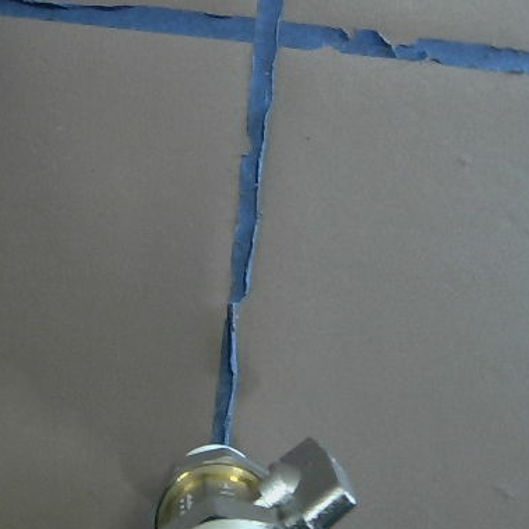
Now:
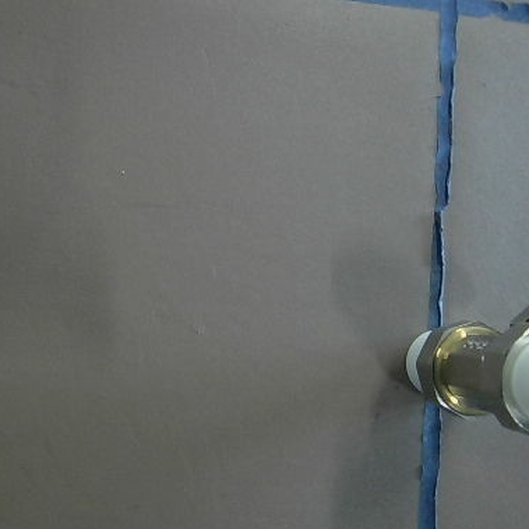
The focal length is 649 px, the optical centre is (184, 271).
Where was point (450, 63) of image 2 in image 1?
[261, 111]
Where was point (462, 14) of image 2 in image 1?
[284, 46]
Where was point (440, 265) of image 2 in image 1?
[230, 374]
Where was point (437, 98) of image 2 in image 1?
[241, 157]
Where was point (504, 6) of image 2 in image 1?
[343, 34]
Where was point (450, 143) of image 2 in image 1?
[254, 215]
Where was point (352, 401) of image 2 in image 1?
out of view
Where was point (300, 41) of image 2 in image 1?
[63, 83]
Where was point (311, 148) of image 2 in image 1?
[70, 220]
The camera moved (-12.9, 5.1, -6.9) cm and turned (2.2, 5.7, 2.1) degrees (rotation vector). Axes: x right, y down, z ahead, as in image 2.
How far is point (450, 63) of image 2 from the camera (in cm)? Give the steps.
Same point in image 1: (261, 111)
Lens distortion: small
With the camera's turn undone = (261, 111) rotated by (-2.2, -5.7, -2.1) degrees = (190, 137)
Shift in x = 190 − 450 = -260 px
Pixels from centre = 190 − 184 = 6 px
Depth = (focal length × move right − pixels from centre × move ahead) ÷ shift = (649 × (-12.9) − 6 × (-6.9)) ÷ (-260) = (-8372.1 − (-41.4)) ÷ (-260) = -8330.7 ÷ (-260) = 32.0 cm
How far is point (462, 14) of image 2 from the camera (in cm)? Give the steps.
Same point in image 1: (284, 46)
Lens distortion: small
With the camera's turn undone = (284, 46) rotated by (-2.2, -5.7, -2.1) degrees = (210, 73)
Shift in x = 210 − 462 = -252 px
Pixels from centre = 210 − 184 = 26 px
Depth = (focal length × move right − pixels from centre × move ahead) ÷ shift = (649 × (-12.9) − 26 × (-6.9)) ÷ (-252) = (-8372.1 − (-179.4)) ÷ (-252) = -8192.7 ÷ (-252) = 32.5 cm
